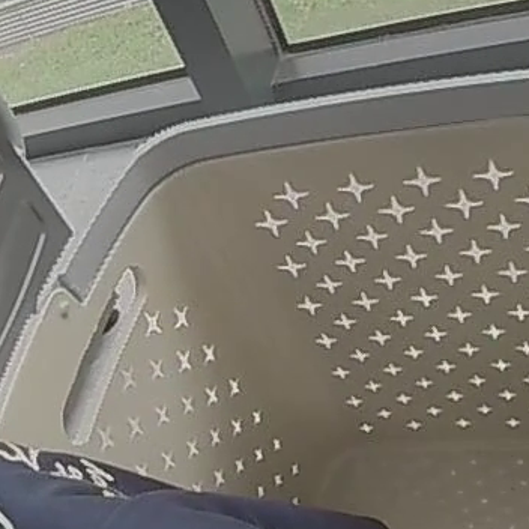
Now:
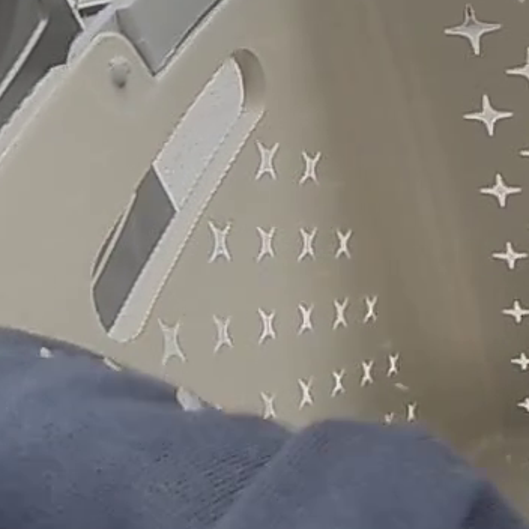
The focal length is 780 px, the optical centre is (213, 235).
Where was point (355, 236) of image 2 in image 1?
[217, 348]
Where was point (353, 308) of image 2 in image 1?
[222, 391]
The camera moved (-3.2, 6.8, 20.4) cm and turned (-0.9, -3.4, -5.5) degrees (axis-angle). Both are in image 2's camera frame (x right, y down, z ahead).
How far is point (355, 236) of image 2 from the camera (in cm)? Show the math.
In image 1: (217, 348)
Lens distortion: small
Corrected for the turn = (217, 348) rotated by (0.9, 3.4, 5.5) degrees = (253, 338)
Shift in x = 253 - 355 = -102 px
Pixels from centre = 253 - 213 = 40 px
Depth = (focal length · move right - pixels from centre · move ahead) / shift = (780 · (-3.2) - 40 · 20.4) / (-102) = (-2496 - 816) / (-102) = -3312 / (-102) = 32.5 cm
